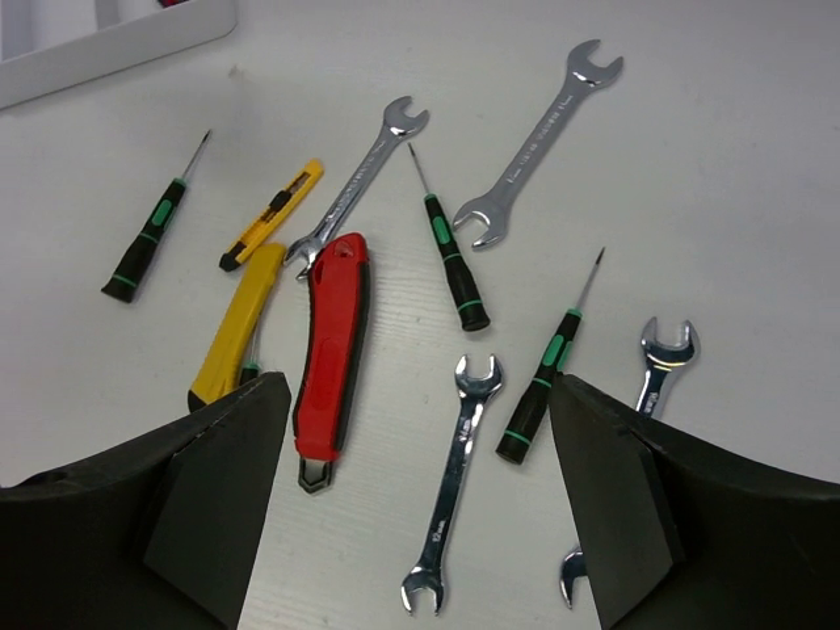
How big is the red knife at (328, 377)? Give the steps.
Physical span ~ 15.6 cm
Endpoints: (317, 491), (344, 235)
Span in the image = sqrt((344 - 317)**2 + (491 - 235)**2) = 257 px
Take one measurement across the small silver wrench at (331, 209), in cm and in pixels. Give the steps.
Physical span ~ 13.6 cm
Endpoints: (288, 264), (406, 116)
Span in the image = sqrt((406 - 288)**2 + (264 - 116)**2) = 189 px
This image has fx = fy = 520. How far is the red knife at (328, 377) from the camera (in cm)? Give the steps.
Depth = focal length * physical span / span in the image = 520 * 15.6 / 257 = 31.6 cm
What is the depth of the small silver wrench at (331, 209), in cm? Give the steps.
Depth = focal length * physical span / span in the image = 520 * 13.6 / 189 = 37.4 cm
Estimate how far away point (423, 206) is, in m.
0.351
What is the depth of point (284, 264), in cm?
34.9
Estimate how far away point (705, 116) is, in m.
0.343
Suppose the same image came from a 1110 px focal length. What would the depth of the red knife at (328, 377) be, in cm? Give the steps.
Depth = focal length * physical span / span in the image = 1110 * 15.6 / 257 = 67.4 cm
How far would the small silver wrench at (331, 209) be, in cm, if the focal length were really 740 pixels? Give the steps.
Depth = focal length * physical span / span in the image = 740 * 13.6 / 189 = 53.2 cm
